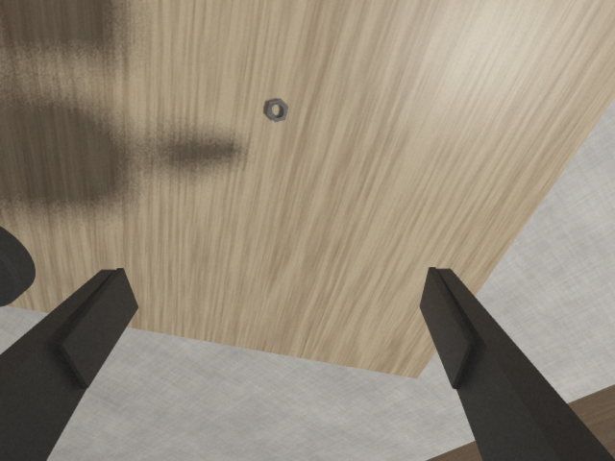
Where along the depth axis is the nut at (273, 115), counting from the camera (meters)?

Close to 0.215 m.

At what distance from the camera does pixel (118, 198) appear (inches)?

That's 9.9 in.

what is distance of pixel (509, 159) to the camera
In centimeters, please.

23.6 cm or so.

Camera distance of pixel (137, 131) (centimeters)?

It's roughly 22.6 cm from the lens.

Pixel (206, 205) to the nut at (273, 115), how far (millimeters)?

Close to 90 mm.

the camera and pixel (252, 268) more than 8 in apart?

yes

